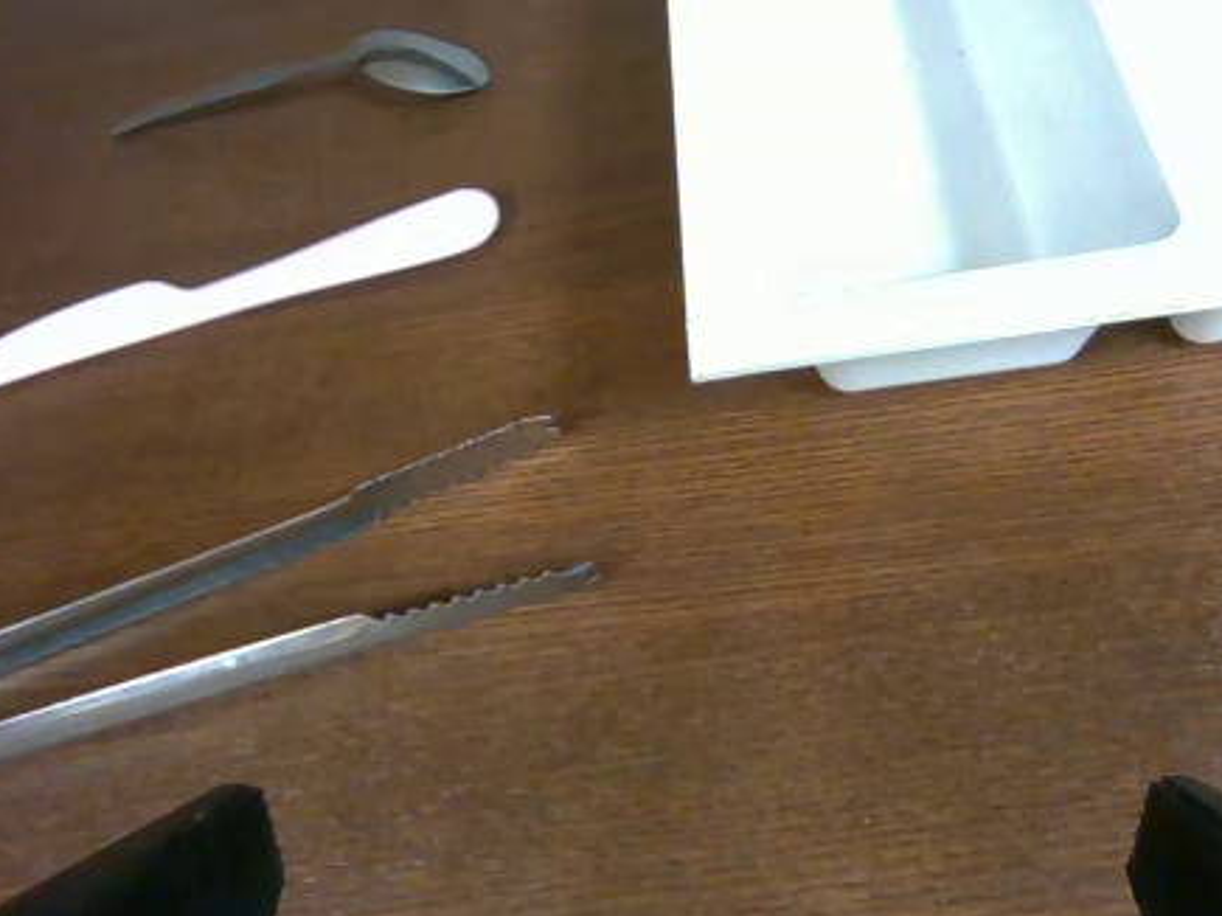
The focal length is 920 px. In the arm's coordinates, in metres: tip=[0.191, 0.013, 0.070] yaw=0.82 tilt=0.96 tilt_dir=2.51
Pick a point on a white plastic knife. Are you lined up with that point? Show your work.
White plastic knife: pixel (436, 229)
Going straight down, the gripper lands at: (779, 900)
Error right in the picture: about -0.090 m
Error up in the picture: about 0.174 m
Picture right, in the arm's axes = (cos(yaw), sin(yaw)) = (cos(0.82), sin(0.82)) = (0.682, 0.731)
Picture up, in the arm's axes = (-sin(yaw), cos(yaw)) = (-0.731, 0.682)
Move = error right * picture right + error up * picture up = -0.090 * (0.682, 0.731) + 0.174 * (-0.731, 0.682) = (-0.189, 0.053) m
Goal = tip + move = (0.191, 0.013) + (-0.189, 0.053) = (0.002, 0.066) m
Distance to move = sqrt((-0.189)^2 + 0.053^2) = 0.196 m
Lined up (within 0.02 m)? 0.196 >= 0.02, so no
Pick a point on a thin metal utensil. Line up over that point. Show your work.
Thin metal utensil: pixel (330, 642)
Going straight down, the gripper lands at: (779, 900)
Error right in the picture: about -0.098 m
Error up in the picture: about 0.054 m
Picture right, in the arm's axes = (cos(yaw), sin(yaw)) = (cos(0.82), sin(0.82)) = (0.682, 0.731)
Picture up, in the arm's axes = (-sin(yaw), cos(yaw)) = (-0.731, 0.682)
Move = error right * picture right + error up * picture up = -0.098 * (0.682, 0.731) + 0.054 * (-0.731, 0.682) = (-0.106, -0.035) m
Goal = tip + move = (0.191, 0.013) + (-0.106, -0.035) = (0.085, -0.022) m
Distance to move = sqrt((-0.106)^2 + (-0.035)^2) = 0.112 m
Already lined up (within 0.02 m)? 0.112 >= 0.02, so no
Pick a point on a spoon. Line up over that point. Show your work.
Spoon: pixel (417, 66)
Going straight down, the gripper lands at: (779, 900)
Error right in the picture: about -0.108 m
Error up in the picture: about 0.246 m
Picture right, in the arm's axes = (cos(yaw), sin(yaw)) = (cos(0.82), sin(0.82)) = (0.682, 0.731)
Picture up, in the arm's axes = (-sin(yaw), cos(yaw)) = (-0.731, 0.682)
Move = error right * picture right + error up * picture up = -0.108 * (0.682, 0.731) + 0.246 * (-0.731, 0.682) = (-0.253, 0.089) m
Goal = tip + move = (0.191, 0.013) + (-0.253, 0.089) = (-0.062, 0.102) m
Distance to move = sqrt((-0.253)^2 + 0.089^2) = 0.268 m
Already lined up (within 0.02 m)? 0.268 >= 0.02, so no
